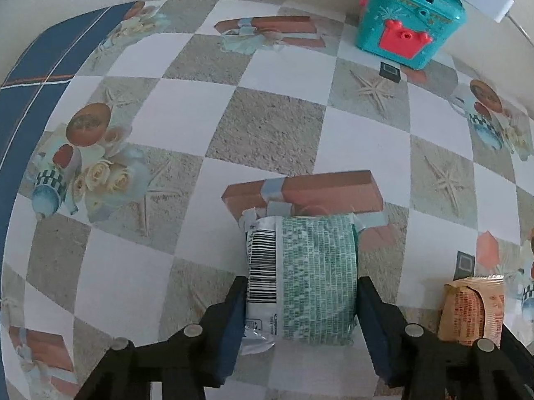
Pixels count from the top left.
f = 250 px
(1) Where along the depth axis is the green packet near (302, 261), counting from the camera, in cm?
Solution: 11.2
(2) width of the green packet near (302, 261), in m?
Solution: 0.049
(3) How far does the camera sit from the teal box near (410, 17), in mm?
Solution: 135
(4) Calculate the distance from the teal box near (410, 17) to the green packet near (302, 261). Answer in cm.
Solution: 19.4
